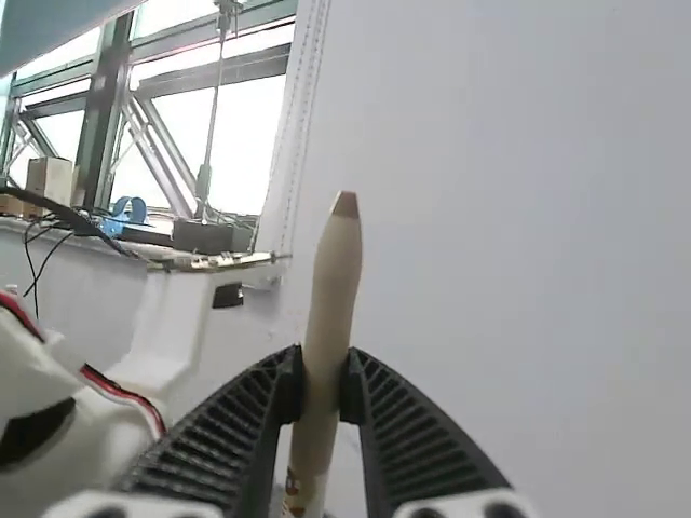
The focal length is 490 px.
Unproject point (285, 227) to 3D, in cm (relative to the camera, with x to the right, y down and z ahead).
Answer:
(-11.1, -5.3, 78.3)

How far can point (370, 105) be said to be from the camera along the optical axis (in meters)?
0.69

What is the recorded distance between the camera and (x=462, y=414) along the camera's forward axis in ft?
1.89

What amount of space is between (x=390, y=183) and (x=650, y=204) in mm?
308

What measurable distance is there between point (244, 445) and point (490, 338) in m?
0.50

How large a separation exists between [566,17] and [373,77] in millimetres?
257

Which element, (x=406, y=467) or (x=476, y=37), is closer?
(x=406, y=467)

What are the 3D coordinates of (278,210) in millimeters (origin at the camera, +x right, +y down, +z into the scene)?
(-125, -80, 792)

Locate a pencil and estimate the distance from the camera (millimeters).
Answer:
(333, 270), 118 millimeters

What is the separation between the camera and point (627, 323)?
475mm

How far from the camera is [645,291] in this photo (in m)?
0.47

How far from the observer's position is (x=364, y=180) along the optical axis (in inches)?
27.30

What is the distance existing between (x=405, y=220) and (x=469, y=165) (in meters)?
0.11

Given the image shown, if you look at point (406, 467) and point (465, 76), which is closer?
point (406, 467)

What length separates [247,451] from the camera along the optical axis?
0.292 ft

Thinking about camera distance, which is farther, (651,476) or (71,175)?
(71,175)

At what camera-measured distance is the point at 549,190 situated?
0.53 meters

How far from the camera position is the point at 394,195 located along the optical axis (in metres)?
0.66
